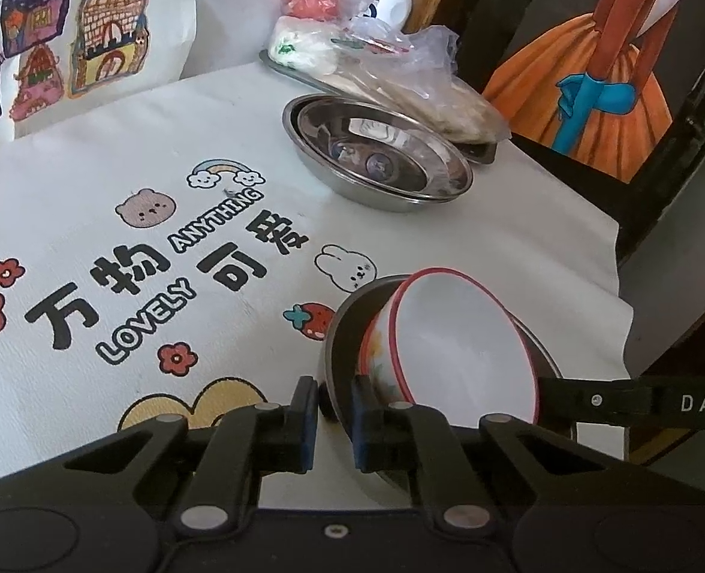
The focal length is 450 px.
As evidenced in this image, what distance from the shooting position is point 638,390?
0.13 m

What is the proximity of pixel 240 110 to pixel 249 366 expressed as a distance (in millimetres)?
272

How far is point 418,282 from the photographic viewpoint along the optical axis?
0.18 metres

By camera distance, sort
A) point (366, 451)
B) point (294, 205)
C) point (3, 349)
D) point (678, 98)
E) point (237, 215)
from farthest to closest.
point (678, 98) > point (294, 205) > point (237, 215) > point (3, 349) > point (366, 451)

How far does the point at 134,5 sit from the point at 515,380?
0.38 metres

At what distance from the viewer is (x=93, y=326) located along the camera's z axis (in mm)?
190

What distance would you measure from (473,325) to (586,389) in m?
0.06

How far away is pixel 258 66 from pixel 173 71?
13.1cm

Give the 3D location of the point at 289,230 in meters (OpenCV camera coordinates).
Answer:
(-0.041, -0.037, 0.291)

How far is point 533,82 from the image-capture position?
0.85 metres

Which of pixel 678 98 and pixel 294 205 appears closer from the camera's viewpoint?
pixel 294 205

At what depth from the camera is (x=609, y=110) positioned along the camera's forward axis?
91.5 cm

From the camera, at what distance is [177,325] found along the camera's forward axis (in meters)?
0.21

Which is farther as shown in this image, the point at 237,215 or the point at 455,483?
the point at 237,215

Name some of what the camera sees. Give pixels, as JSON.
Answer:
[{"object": "steel bowl", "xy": [341, 347]}]

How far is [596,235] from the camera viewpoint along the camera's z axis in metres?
0.49

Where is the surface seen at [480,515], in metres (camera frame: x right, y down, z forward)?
(0.019, 0.034, 0.059)

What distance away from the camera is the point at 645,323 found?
126.2 cm
